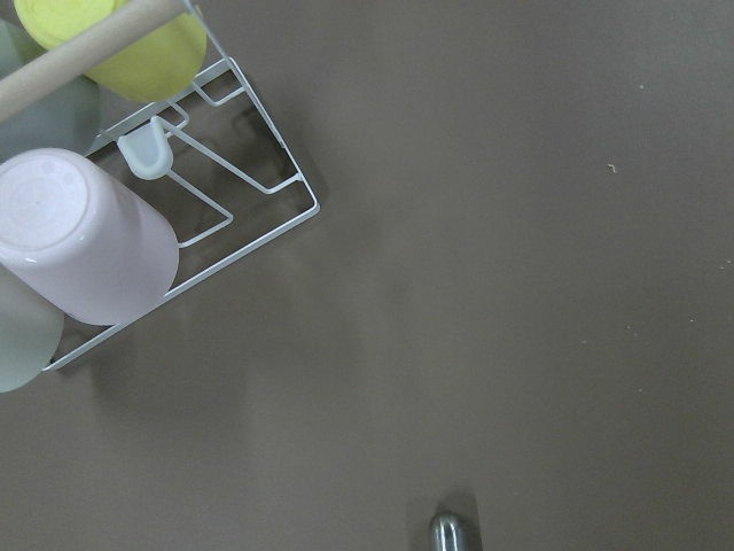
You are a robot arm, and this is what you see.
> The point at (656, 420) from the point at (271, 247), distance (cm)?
Somewhere around 29.2 cm.
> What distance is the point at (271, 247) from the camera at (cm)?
That's 38.6 cm.
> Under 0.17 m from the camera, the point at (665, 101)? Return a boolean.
false
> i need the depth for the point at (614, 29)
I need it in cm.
It's roughly 38.9 cm from the lens.
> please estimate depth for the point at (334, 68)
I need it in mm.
The camera is 397 mm from the point at (334, 68).
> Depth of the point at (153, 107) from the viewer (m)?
The camera is 0.393 m from the point at (153, 107).
